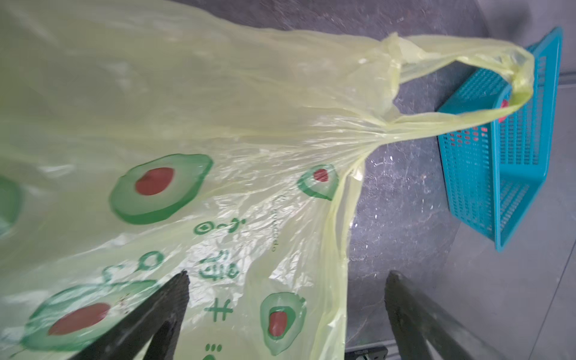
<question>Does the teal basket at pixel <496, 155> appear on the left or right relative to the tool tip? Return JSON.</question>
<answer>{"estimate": "right"}</answer>
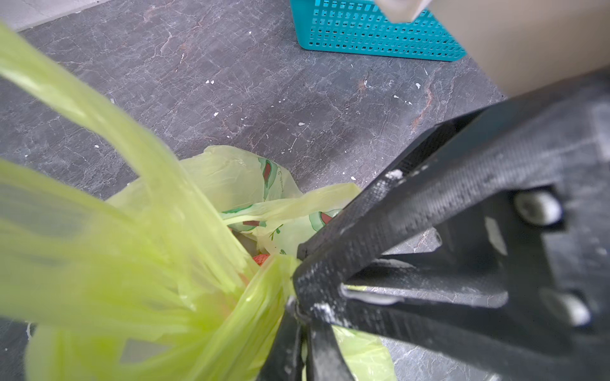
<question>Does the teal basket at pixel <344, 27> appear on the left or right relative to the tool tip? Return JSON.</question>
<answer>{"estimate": "right"}</answer>
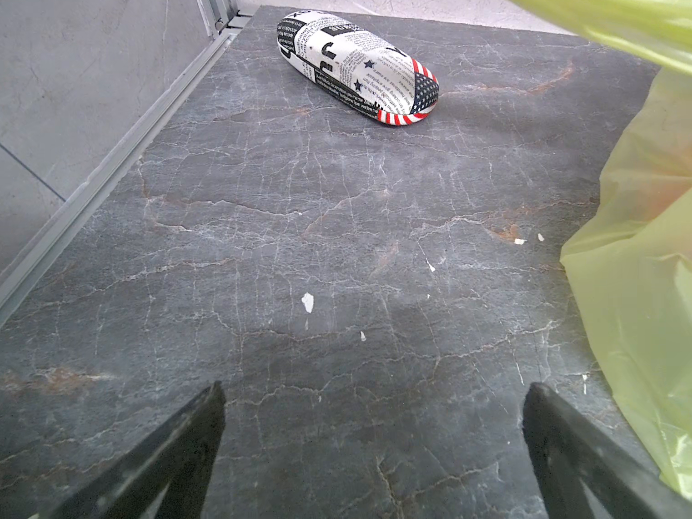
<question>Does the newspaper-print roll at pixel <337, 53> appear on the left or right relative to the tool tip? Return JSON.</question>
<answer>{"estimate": "left"}</answer>
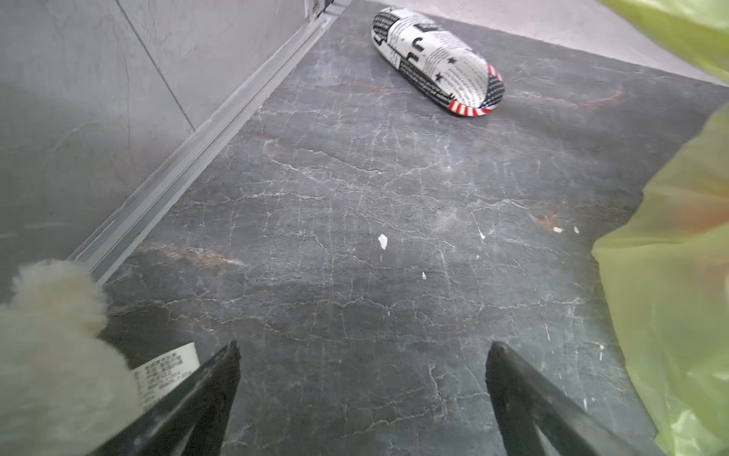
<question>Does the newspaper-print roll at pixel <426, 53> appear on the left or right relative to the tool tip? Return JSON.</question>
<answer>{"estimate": "right"}</answer>
